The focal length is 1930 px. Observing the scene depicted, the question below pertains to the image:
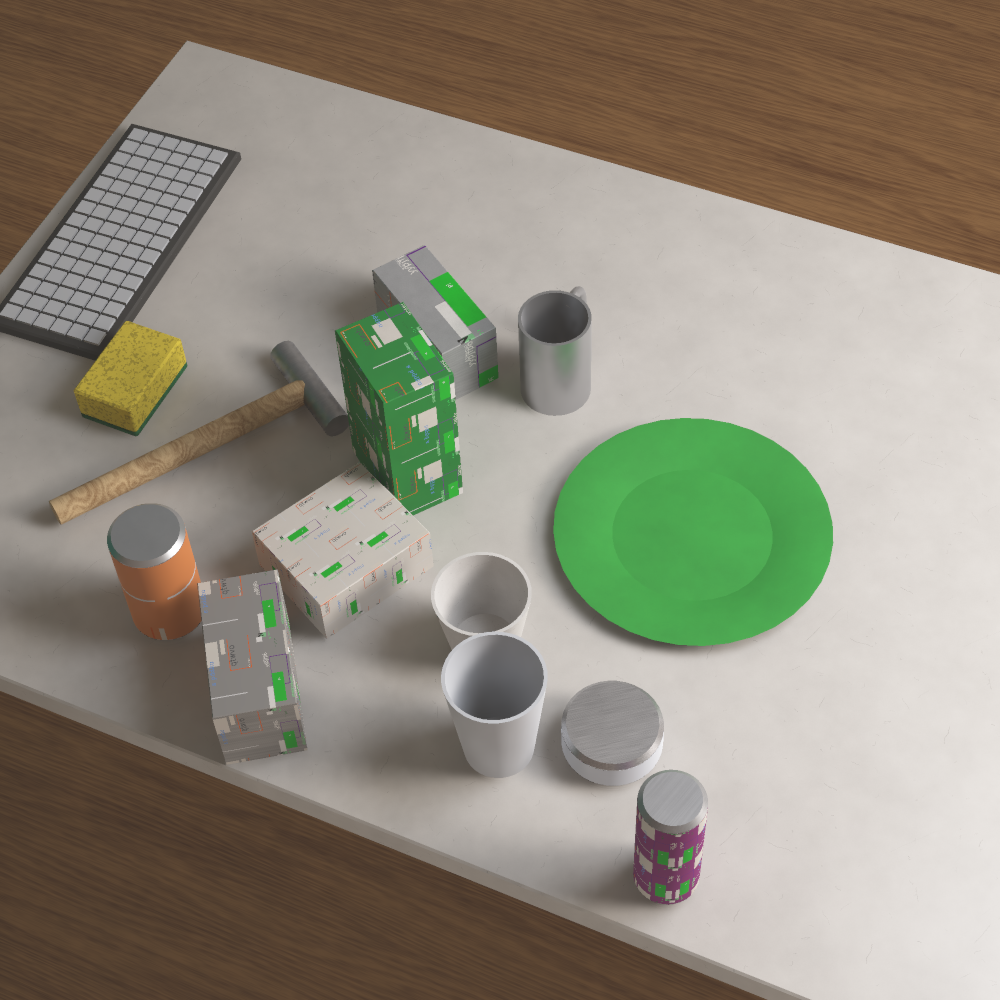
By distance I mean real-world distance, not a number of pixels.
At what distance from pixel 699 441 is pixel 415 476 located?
272mm

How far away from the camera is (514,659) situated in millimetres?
1572

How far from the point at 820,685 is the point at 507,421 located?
15.63 inches

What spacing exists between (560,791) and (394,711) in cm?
16.1

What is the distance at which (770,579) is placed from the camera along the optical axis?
170.3 cm

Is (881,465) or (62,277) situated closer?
(881,465)

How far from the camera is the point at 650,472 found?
1.780m

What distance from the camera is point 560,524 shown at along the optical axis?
5.704 feet

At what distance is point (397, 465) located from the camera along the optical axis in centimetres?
169.7

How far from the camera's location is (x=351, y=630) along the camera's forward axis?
1.696 m

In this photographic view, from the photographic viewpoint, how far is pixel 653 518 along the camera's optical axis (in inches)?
68.95

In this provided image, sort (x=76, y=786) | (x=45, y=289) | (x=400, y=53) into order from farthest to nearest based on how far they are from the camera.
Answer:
1. (x=400, y=53)
2. (x=76, y=786)
3. (x=45, y=289)

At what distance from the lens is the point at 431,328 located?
5.907 ft

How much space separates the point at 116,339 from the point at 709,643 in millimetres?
643

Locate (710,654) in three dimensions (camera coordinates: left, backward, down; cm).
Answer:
(-18.2, -166.9, 13.4)

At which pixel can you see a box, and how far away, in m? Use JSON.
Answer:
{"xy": [251, 667], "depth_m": 1.583}

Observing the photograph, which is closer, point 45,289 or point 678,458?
point 678,458

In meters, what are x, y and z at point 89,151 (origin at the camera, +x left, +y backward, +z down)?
(0.697, -3.278, -0.592)
